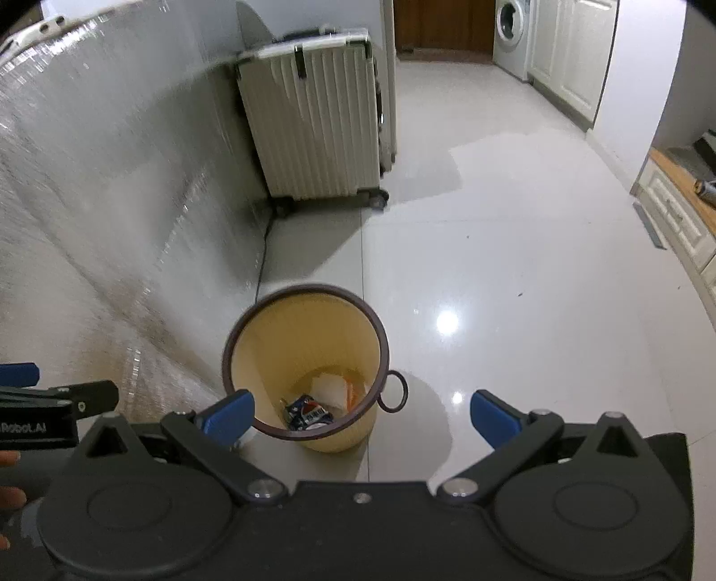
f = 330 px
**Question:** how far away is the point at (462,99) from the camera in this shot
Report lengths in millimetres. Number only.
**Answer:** 1555

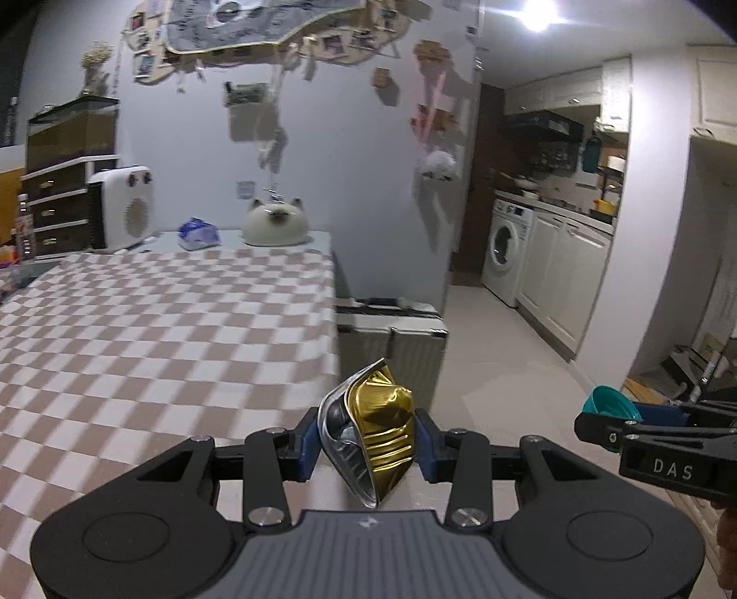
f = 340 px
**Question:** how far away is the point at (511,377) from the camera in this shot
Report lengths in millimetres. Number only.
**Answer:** 1771

